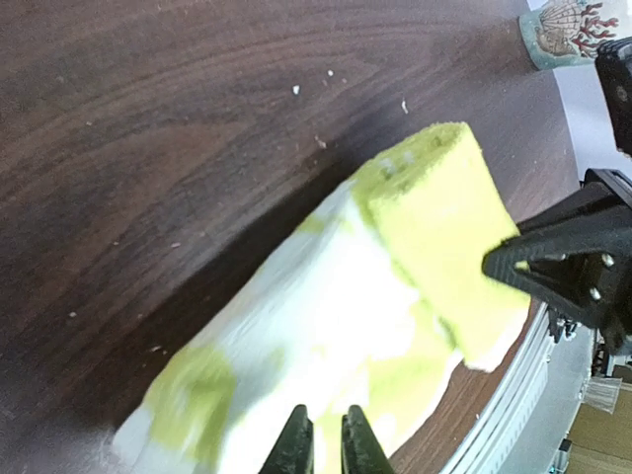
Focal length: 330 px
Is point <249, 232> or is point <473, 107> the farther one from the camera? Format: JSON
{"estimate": "point <473, 107>"}
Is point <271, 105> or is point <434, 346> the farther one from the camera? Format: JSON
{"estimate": "point <434, 346>"}
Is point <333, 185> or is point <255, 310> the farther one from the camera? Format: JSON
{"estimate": "point <333, 185>"}
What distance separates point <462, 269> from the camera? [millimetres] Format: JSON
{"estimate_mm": 141}
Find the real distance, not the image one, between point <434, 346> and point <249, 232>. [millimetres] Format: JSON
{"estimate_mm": 106}
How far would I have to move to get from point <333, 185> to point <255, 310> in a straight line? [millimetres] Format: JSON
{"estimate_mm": 64}
